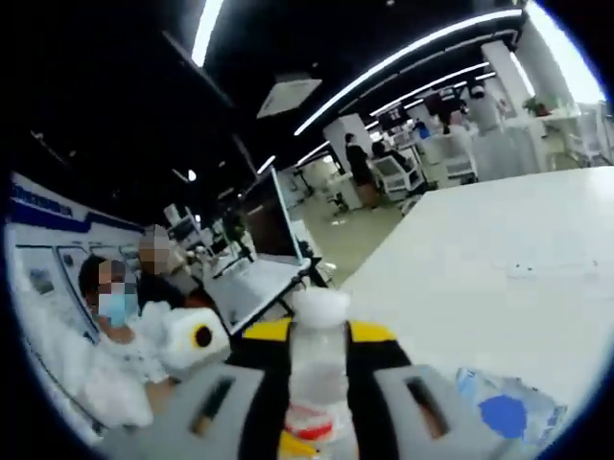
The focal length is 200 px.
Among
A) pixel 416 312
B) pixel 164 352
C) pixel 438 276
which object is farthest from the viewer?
pixel 438 276

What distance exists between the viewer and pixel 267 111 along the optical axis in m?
2.84

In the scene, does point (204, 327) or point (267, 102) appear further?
point (267, 102)

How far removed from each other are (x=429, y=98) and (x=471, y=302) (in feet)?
10.42

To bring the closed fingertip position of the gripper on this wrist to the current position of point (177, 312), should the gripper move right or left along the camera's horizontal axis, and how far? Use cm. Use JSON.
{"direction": "left", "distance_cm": 14.8}

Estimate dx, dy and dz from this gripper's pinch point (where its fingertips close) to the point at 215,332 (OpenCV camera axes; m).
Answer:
(-0.109, 0.041, 0.032)

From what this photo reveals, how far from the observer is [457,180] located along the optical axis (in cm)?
188.7

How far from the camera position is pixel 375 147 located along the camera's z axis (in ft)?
8.35

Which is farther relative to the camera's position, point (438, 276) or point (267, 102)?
point (267, 102)

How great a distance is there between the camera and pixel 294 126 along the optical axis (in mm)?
4829

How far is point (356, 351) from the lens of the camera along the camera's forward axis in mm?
82

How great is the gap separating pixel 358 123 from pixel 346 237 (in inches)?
164.40

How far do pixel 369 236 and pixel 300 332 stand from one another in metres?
2.85

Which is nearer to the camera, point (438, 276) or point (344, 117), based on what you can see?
point (438, 276)

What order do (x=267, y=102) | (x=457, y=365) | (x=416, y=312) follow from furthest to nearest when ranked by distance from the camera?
(x=267, y=102) > (x=416, y=312) > (x=457, y=365)

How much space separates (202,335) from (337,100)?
16.398 ft

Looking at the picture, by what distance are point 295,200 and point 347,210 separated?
1.64 m

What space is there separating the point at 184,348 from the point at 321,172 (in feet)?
19.16

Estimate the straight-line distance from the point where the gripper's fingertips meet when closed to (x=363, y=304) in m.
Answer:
0.38

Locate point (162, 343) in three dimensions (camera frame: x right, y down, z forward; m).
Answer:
(-0.138, 0.100, 0.120)

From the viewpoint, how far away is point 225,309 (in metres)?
0.48

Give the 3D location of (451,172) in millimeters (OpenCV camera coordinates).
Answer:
(1610, -712, 1920)

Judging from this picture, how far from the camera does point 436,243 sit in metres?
0.52

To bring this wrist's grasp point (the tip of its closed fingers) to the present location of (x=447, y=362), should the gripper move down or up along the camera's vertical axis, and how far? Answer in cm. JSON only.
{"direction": "down", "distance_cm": 14.9}

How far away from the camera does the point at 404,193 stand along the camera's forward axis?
2.87 m

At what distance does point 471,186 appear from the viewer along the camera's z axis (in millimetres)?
692

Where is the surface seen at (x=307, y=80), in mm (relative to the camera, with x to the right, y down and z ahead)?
(-127, -2272, 2373)
